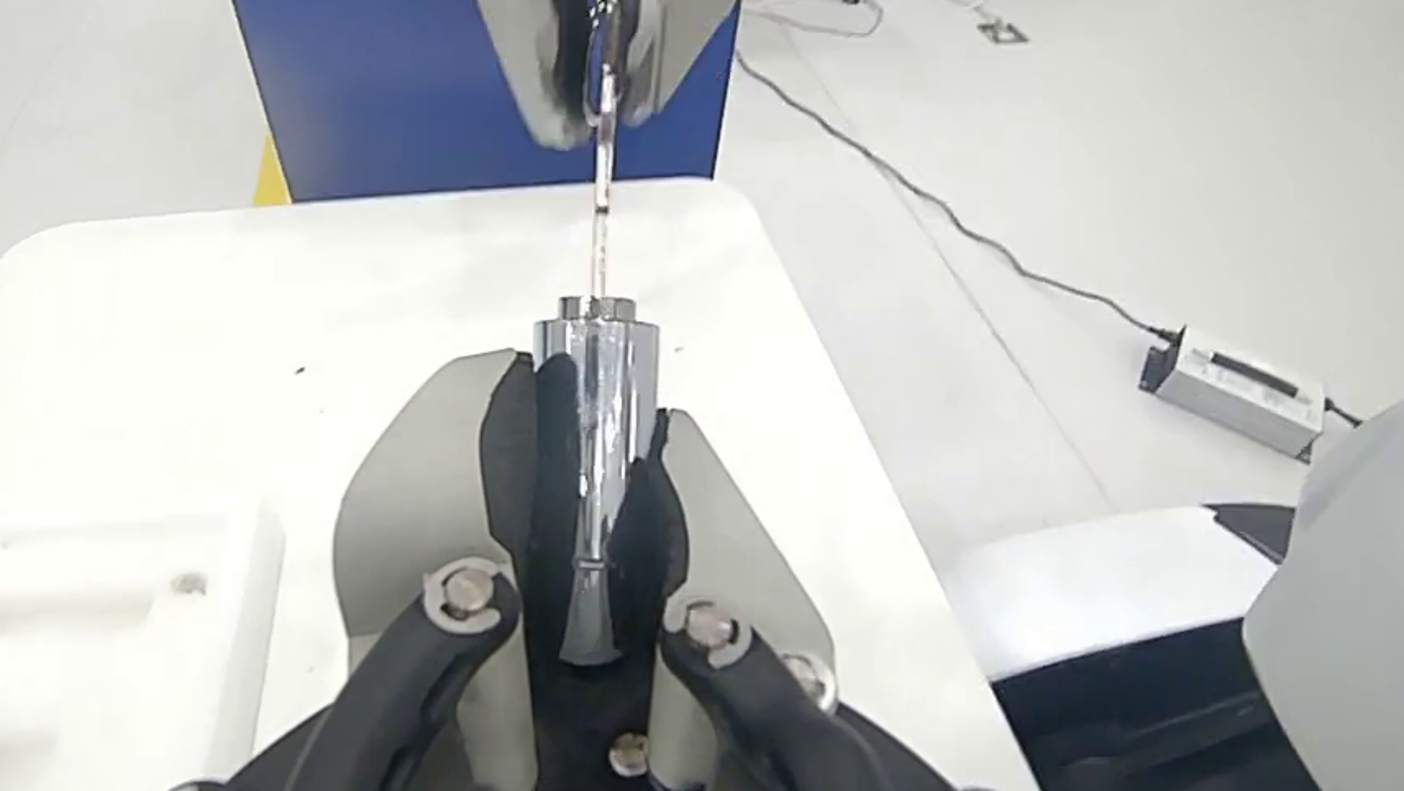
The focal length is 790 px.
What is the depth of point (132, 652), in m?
0.361
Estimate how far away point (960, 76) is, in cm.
207.3
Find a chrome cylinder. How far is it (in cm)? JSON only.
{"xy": [612, 350], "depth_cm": 11.5}
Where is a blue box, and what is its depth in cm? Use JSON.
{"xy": [371, 61], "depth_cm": 63.1}
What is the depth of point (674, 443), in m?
0.114
